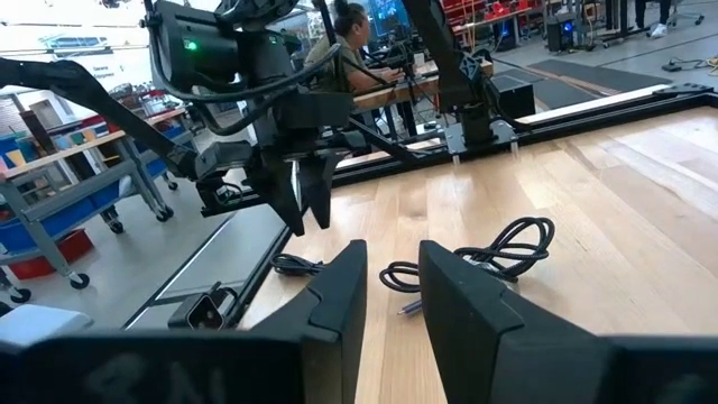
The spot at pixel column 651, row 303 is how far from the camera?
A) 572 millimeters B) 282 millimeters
B) 282 millimeters

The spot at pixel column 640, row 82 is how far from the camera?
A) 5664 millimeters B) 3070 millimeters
B) 3070 millimeters

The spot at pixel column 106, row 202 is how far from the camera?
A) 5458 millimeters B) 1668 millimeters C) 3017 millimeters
C) 3017 millimeters

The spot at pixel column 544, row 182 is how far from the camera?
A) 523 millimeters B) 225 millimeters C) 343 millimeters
A) 523 millimeters

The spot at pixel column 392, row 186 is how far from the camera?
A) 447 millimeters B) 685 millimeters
B) 685 millimeters

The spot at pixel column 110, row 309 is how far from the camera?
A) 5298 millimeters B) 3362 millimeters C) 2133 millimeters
C) 2133 millimeters

